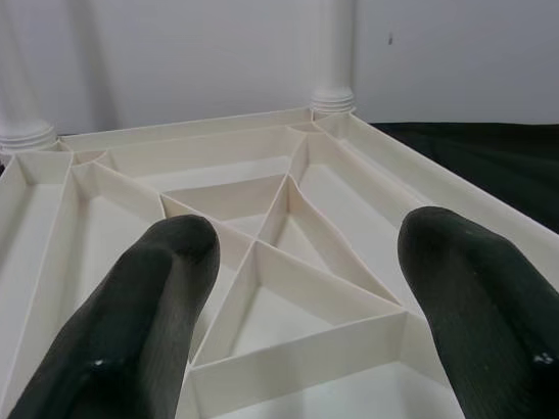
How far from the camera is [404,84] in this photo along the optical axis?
518 mm

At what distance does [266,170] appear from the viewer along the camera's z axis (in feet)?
1.33

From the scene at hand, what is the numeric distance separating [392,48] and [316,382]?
0.42 m

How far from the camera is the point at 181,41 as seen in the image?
1.566ft

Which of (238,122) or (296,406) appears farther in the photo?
(238,122)

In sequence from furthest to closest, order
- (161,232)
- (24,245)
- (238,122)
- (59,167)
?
(238,122), (59,167), (24,245), (161,232)

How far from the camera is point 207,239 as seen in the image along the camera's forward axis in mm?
95

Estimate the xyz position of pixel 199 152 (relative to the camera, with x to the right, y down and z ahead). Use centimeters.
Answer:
(-8.2, -5.8, 42.1)

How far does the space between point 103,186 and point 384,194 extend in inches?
9.81

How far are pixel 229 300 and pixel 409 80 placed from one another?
0.41m

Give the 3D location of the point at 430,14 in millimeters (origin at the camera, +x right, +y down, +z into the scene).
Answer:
(179, -231, 480)

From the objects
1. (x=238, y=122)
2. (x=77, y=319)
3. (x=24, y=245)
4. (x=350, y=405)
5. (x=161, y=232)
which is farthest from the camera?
(x=238, y=122)

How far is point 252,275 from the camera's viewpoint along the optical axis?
24.9cm

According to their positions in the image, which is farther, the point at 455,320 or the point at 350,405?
the point at 350,405

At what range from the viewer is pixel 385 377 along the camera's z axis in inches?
8.18

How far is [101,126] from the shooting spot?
1.682 ft

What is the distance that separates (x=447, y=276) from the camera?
0.269 ft

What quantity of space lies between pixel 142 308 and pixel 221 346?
0.495 feet

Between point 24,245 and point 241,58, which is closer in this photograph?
point 24,245

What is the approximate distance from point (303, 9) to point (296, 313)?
0.37 meters

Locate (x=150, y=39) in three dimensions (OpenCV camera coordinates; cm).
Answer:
(-15.1, -19.9, 47.2)

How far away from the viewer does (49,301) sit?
0.771 ft

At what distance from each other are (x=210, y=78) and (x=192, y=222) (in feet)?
1.45
